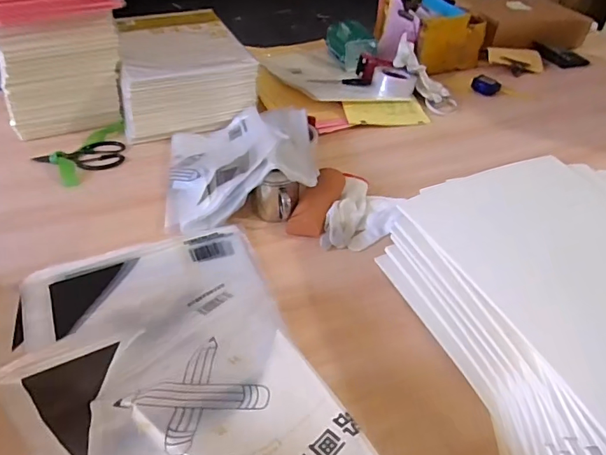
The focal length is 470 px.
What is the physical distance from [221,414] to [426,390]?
27.9 centimetres

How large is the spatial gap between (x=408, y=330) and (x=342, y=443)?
0.911 feet

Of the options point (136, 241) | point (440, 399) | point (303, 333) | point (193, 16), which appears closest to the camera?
point (440, 399)

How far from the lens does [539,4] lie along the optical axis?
1.446m

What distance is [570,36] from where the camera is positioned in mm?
1419

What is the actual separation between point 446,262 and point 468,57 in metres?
0.881

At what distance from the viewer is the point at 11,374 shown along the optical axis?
44.7 centimetres

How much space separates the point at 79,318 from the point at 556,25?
1.522 meters

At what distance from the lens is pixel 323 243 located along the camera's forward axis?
2.530 ft

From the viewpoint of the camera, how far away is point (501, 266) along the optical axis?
2.556ft

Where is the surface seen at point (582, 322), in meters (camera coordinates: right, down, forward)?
(0.421, 0.142, 0.704)

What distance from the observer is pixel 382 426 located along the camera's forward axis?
56.6 centimetres

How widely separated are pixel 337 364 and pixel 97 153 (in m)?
0.651

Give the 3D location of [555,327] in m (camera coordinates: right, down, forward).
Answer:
(0.397, 0.158, 0.736)

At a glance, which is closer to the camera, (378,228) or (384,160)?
(378,228)

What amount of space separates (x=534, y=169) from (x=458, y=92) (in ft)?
1.774

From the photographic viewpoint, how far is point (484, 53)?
1304 mm

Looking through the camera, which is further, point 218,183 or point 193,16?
point 193,16

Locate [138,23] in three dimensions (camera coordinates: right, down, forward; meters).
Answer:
(-0.423, -0.523, 1.204)

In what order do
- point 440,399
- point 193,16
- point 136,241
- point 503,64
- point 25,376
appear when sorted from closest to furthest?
1. point 25,376
2. point 440,399
3. point 136,241
4. point 193,16
5. point 503,64

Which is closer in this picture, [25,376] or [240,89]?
[25,376]

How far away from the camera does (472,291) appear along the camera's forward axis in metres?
0.577

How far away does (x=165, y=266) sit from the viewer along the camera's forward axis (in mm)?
729
